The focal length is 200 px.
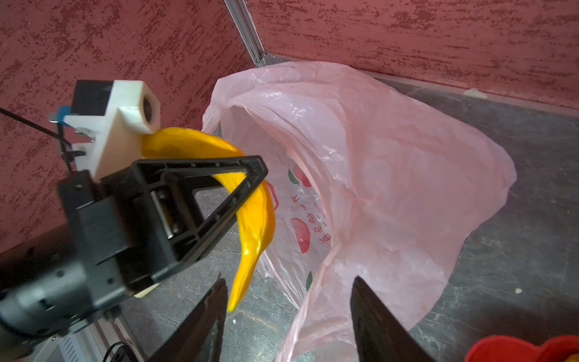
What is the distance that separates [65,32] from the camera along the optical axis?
1.113 feet

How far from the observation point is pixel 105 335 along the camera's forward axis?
0.42 meters

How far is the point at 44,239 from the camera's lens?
4.71 inches

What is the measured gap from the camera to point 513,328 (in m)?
0.26

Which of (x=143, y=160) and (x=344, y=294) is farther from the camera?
(x=344, y=294)

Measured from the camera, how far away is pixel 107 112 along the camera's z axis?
0.15 meters

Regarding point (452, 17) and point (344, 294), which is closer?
point (344, 294)

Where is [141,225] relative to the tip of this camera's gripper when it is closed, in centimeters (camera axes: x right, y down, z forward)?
(-8.3, -2.5, 2.1)

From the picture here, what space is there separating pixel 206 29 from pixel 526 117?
695mm

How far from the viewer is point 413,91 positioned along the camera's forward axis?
0.43 m

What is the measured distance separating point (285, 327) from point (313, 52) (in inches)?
23.16

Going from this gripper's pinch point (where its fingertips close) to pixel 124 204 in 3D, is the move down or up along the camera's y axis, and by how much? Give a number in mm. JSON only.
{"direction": "up", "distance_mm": 37}

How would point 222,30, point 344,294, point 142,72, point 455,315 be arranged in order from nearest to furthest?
point 344,294
point 455,315
point 142,72
point 222,30

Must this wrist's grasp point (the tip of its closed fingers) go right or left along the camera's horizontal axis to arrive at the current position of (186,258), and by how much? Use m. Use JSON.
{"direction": "left", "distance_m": 0.056}

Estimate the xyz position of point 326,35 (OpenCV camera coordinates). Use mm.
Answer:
(99, -318, 485)

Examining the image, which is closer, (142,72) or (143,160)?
(143,160)

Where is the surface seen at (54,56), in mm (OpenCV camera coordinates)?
(-386, -189, 338)

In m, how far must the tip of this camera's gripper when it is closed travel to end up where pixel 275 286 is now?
0.30

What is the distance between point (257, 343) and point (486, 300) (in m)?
0.34

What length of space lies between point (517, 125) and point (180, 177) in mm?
522

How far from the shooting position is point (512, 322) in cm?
26.1

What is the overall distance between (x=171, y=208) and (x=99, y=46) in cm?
44.8

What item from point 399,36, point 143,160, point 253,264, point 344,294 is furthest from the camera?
point 399,36

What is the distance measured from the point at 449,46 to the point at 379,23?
5.21 inches

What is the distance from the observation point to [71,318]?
11.9cm

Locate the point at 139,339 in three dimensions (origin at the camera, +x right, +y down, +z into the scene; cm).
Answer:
(-29.3, 30.2, 40.6)

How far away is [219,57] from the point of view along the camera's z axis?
58.3 cm
